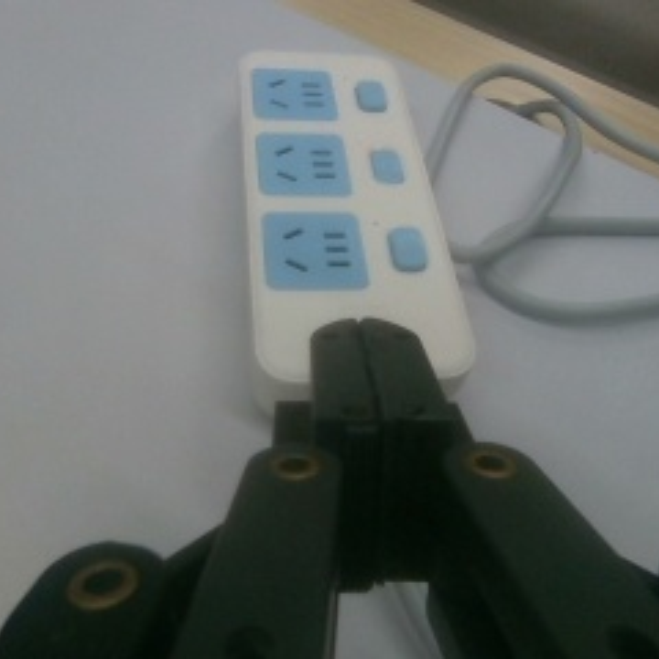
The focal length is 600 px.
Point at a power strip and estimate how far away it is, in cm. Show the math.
Position in the image: (344, 237)
Opposite edges: (249, 231), (438, 222)
Size in pixels = sqrt((438 - 249)**2 + (231 - 222)**2) = 189 px
Real size ~ 6.9 cm
Depth = focal length * real size / size in pixels = 600 * 6.9 / 189 = 21.9 cm
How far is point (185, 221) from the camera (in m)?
0.24
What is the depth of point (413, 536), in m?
0.08
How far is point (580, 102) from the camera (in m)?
0.32
